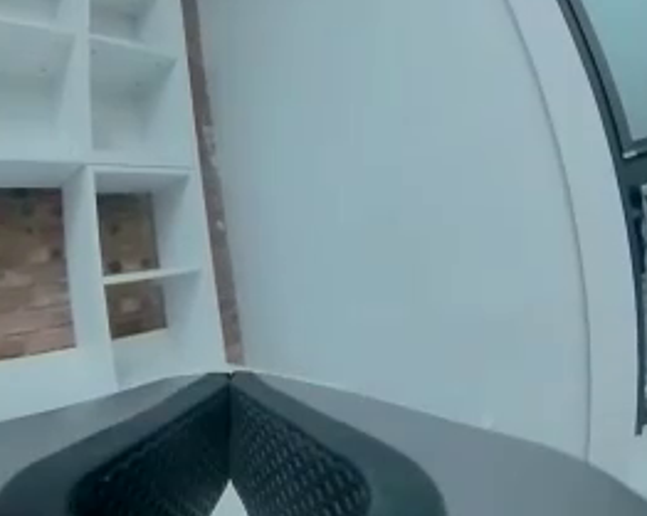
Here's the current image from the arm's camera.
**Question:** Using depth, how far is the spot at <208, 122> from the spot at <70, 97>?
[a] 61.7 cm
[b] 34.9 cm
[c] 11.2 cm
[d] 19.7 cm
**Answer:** a

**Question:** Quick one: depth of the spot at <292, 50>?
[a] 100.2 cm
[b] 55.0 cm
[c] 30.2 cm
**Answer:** a

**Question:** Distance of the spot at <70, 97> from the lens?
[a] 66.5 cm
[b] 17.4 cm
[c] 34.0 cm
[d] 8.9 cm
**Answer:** a

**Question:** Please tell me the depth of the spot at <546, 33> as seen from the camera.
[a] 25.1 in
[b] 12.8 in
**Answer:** a

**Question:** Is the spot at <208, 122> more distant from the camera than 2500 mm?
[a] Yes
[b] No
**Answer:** b

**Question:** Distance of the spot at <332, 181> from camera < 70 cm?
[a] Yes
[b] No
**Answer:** b

